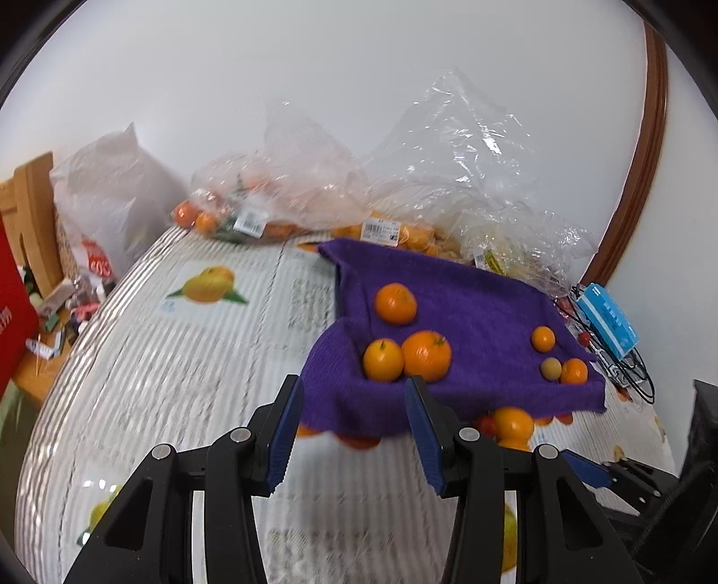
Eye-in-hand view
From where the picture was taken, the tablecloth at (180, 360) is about seven inches away.
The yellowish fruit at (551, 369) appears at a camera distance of ten inches.
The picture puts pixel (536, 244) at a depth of thirteen inches.
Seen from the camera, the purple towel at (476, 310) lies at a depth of thirteen inches.
